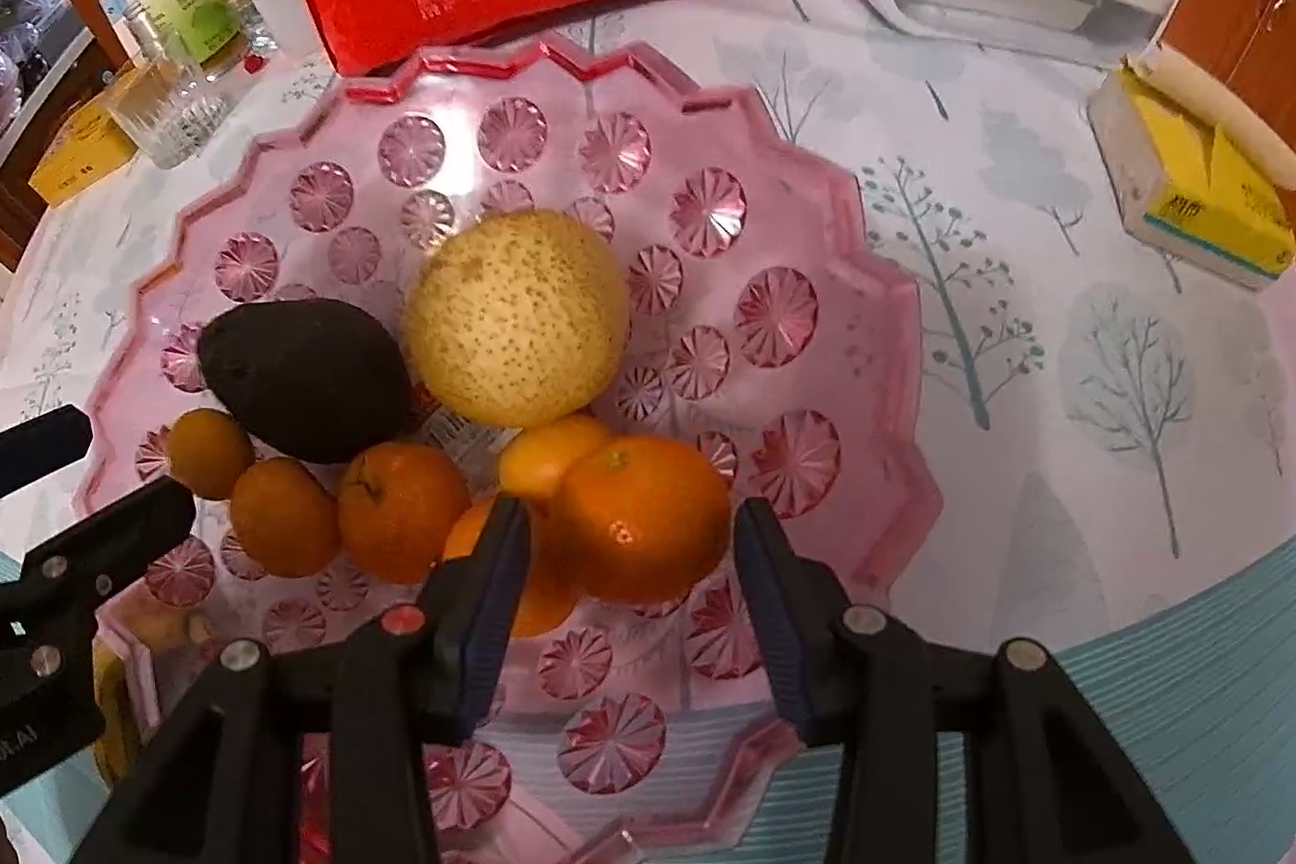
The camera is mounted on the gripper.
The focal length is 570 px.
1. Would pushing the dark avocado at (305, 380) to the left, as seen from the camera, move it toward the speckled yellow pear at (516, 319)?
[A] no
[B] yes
A
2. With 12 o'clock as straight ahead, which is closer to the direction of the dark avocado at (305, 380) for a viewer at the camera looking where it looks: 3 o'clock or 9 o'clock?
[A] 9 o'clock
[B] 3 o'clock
A
